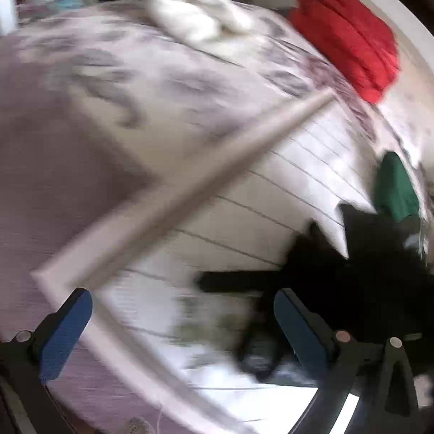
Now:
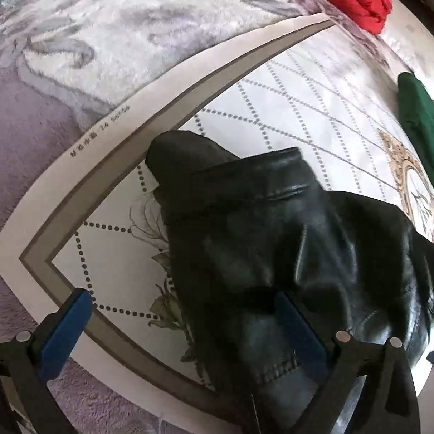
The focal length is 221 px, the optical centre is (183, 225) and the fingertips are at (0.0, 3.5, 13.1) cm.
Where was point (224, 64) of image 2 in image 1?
[239, 154]
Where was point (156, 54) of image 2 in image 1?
[189, 132]
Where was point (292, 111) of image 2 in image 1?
[282, 201]
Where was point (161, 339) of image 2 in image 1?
[173, 348]
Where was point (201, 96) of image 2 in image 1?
[219, 184]
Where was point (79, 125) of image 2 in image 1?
[122, 186]
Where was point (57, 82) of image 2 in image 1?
[103, 135]
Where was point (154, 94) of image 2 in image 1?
[185, 178]
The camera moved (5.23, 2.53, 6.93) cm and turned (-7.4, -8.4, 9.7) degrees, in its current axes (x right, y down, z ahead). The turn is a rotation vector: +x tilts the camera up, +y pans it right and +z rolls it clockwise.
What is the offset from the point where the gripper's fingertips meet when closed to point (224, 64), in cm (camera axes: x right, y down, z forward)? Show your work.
In image 1: (239, 154)
Lens distortion: too large to triangulate
Estimated depth ≈ 19.1 cm
Right of the camera ≈ 4.5 cm
Down from the camera ≈ -17.6 cm
Offset = (right, down, depth) − fingertips = (4.5, -17.6, 19.1) − (0.0, 3.5, 13.1) = (4.5, -21.1, 6.0) cm
Between the fingers? no
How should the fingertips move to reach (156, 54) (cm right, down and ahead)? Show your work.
In image 1: (189, 132)
Lens distortion: too large to triangulate
Estimated depth ≈ 18.6 cm
Right of the camera ≈ -2.9 cm
Down from the camera ≈ -18.5 cm
Offset = (right, down, depth) − fingertips = (-2.9, -18.5, 18.6) − (0.0, 3.5, 13.1) = (-2.9, -22.0, 5.5) cm
Between the fingers? no
